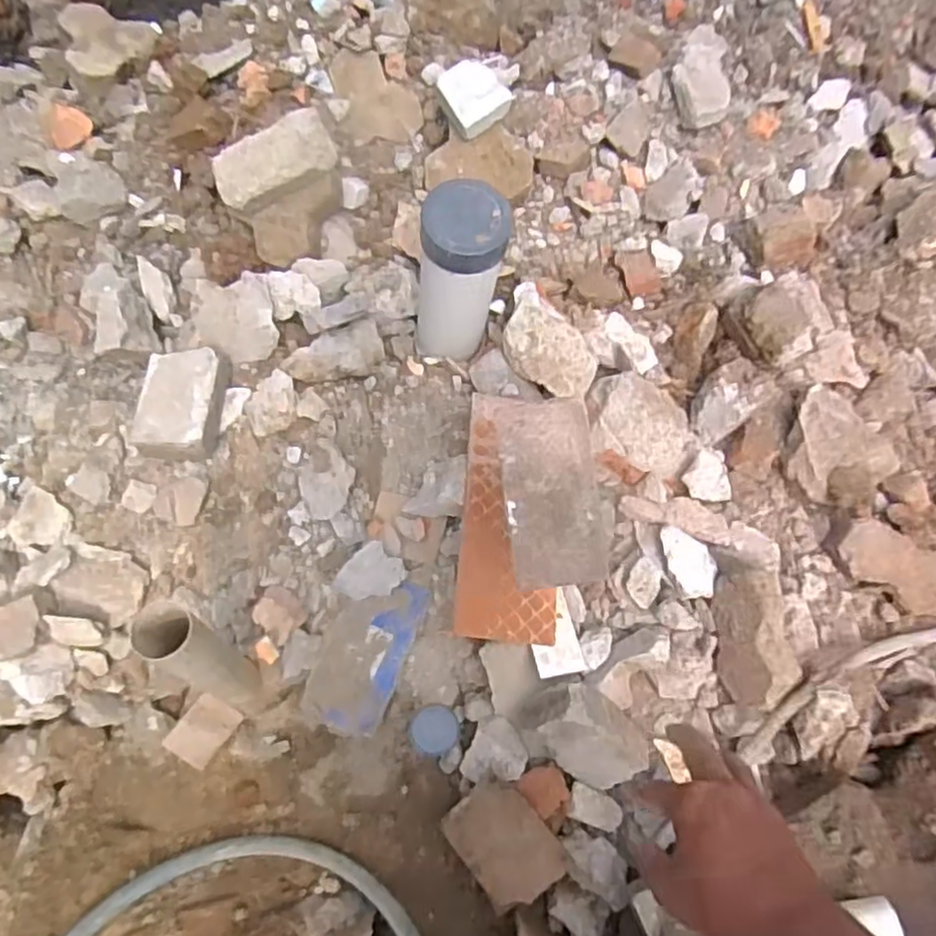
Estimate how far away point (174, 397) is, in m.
1.064
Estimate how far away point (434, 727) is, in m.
0.747
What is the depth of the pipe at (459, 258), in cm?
106.3
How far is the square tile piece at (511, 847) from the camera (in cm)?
88.2
